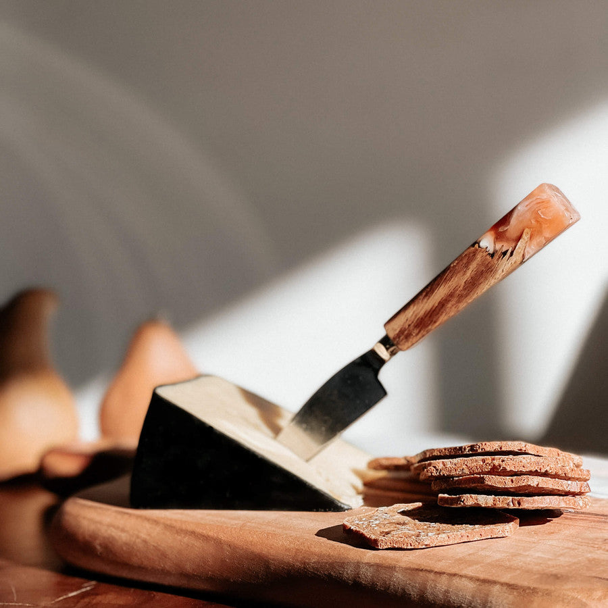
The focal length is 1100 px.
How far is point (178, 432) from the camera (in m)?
0.402
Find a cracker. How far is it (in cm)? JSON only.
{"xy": [426, 525], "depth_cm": 36.8}
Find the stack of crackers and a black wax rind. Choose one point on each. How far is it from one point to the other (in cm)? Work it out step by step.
Stack of crackers: at (465, 488), depth ≈ 37.2 cm
Black wax rind: at (211, 469), depth ≈ 40.2 cm
Gap across the image ≈ 8.8 cm
Depth gap = 40.2 - 37.2 = 3.0 cm
Straight-line distance = √(gap across the image² + depth gap²) = √(8.8² + 3.0²) = 9.3 cm
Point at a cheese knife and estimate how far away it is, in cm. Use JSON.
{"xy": [430, 316], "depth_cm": 40.5}
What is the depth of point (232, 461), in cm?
39.9
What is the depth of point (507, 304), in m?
0.549
